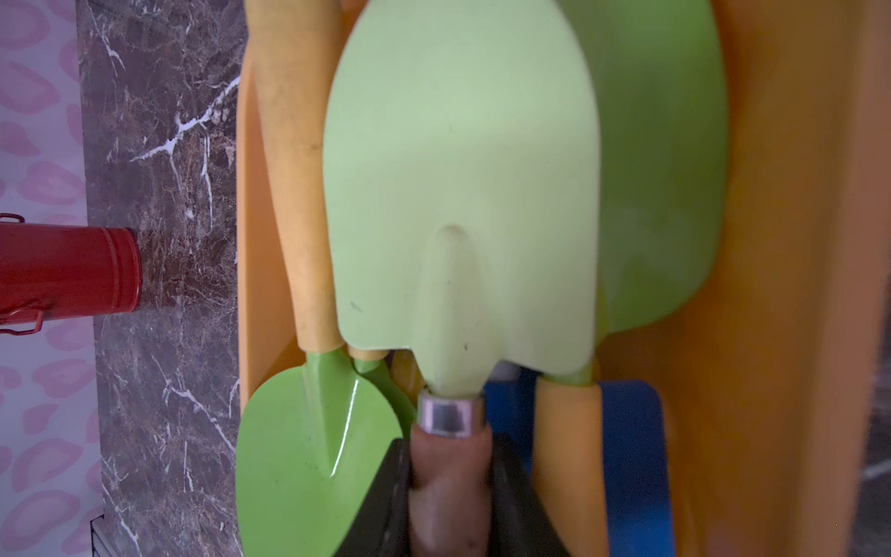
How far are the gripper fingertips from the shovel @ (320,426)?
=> 5.0 centimeters
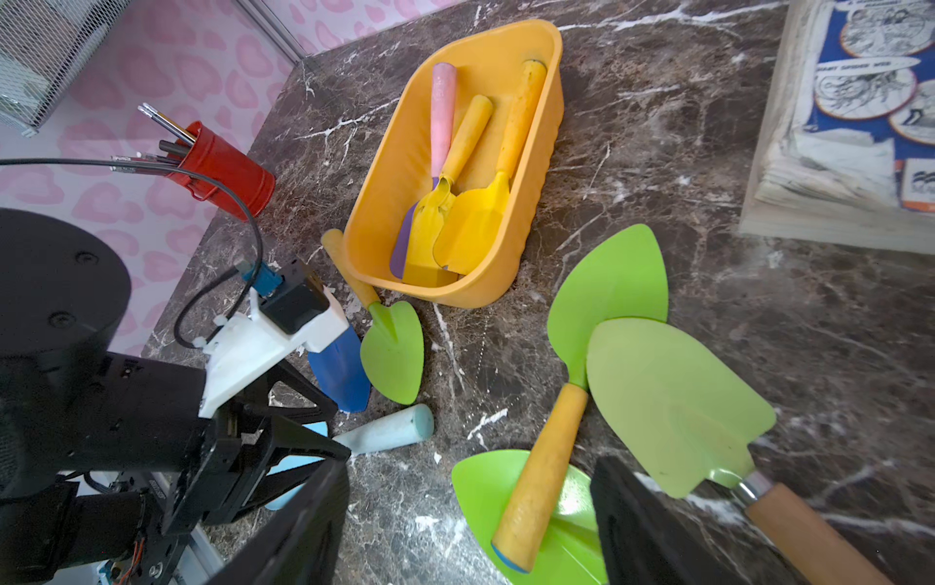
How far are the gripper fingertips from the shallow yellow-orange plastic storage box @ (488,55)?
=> 35.0 centimeters
